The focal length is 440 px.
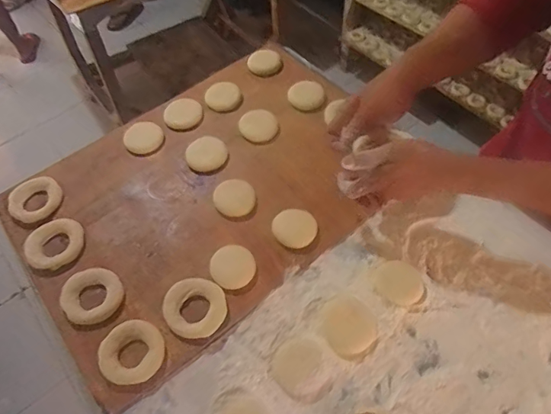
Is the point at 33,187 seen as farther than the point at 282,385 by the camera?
Yes

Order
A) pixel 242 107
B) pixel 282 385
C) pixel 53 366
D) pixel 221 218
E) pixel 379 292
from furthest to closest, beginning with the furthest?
pixel 53 366
pixel 242 107
pixel 221 218
pixel 379 292
pixel 282 385

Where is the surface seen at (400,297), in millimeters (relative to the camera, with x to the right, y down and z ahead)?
(168, 122, 605)

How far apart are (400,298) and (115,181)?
48.4 centimetres

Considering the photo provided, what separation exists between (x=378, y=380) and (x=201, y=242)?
11.89 inches

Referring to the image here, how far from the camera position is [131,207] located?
2.269ft

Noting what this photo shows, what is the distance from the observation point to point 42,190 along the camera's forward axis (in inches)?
27.87

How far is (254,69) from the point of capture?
0.851 metres

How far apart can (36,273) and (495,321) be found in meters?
0.642

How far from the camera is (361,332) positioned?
56.7 cm

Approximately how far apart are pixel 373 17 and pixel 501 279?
1.724 metres

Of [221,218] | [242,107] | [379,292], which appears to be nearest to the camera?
[379,292]

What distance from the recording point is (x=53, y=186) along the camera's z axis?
2.330 feet

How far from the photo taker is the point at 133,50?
213.0cm

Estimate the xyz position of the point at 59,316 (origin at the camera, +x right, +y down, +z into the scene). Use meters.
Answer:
(-0.298, 0.152, 0.604)

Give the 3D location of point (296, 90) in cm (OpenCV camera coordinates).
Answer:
(3.8, -21.6, 81.9)

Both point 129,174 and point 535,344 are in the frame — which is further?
point 129,174

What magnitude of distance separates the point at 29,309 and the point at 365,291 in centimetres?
147.3

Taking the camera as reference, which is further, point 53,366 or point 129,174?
point 53,366

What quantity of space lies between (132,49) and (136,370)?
6.337 feet

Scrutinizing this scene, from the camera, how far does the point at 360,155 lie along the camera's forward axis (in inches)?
23.66

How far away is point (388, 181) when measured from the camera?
1.940 feet

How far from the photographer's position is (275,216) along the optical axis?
2.236 feet
